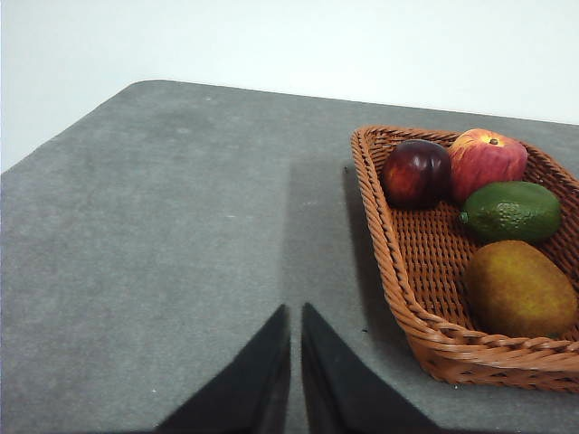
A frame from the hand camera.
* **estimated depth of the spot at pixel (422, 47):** 65.7 cm
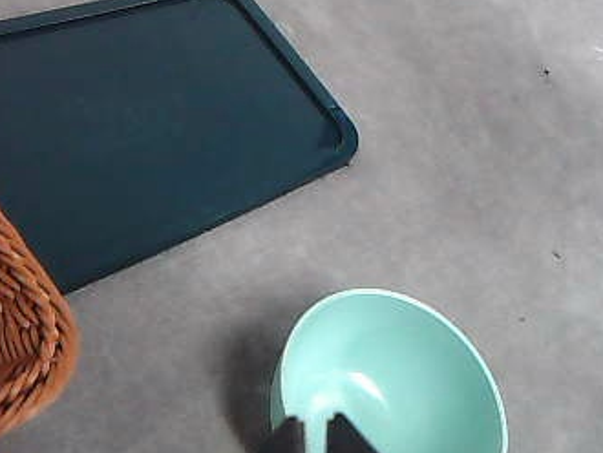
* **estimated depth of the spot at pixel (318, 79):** 56.1 cm
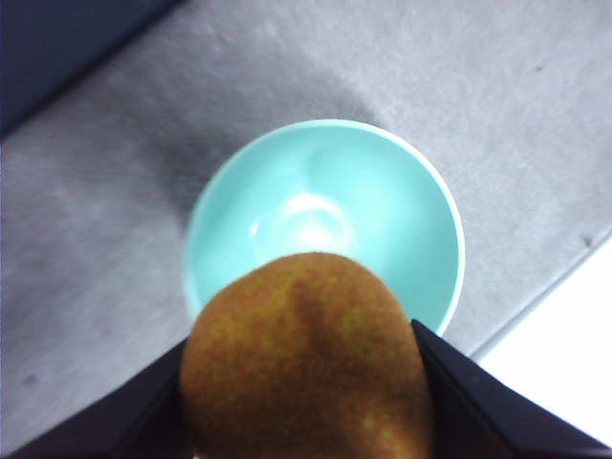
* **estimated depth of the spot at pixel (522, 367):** 26.3 cm
